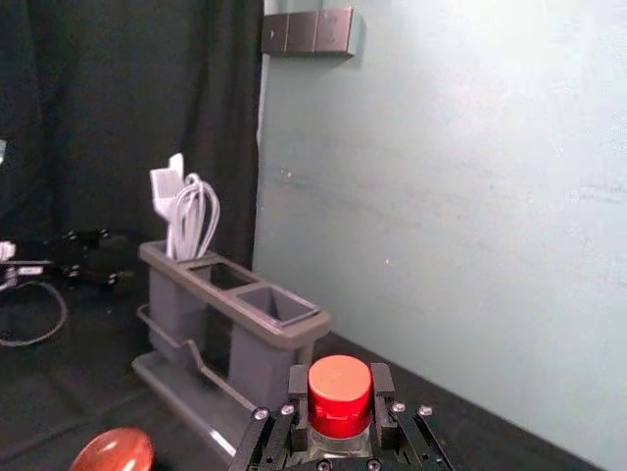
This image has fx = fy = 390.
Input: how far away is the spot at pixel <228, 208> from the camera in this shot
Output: Roughly 1.076 m
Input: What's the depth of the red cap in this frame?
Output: Roughly 0.139 m
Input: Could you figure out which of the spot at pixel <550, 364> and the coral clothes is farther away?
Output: I can't spot any coral clothes.
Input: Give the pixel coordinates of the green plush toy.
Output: I'd need a view that shows the green plush toy, and this one doesn't.
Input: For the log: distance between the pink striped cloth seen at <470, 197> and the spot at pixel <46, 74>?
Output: The camera can't see the pink striped cloth from here.
